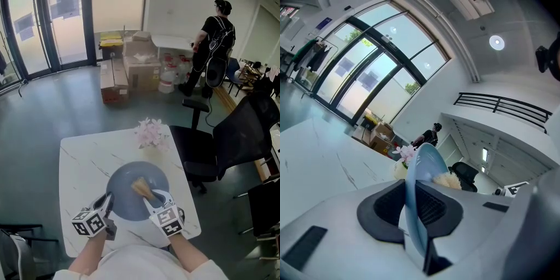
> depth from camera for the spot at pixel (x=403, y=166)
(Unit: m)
0.42 m
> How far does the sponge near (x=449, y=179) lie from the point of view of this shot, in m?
0.17 m
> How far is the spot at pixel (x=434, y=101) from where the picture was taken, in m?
2.76 m
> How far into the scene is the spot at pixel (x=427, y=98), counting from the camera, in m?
2.60 m
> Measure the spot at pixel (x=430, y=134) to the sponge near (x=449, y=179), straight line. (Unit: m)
1.91 m
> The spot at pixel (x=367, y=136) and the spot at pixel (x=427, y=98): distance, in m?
2.19 m
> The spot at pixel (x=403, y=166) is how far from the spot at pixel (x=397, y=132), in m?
2.23 m
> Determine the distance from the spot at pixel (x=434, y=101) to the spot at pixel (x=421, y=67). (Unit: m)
1.30 m
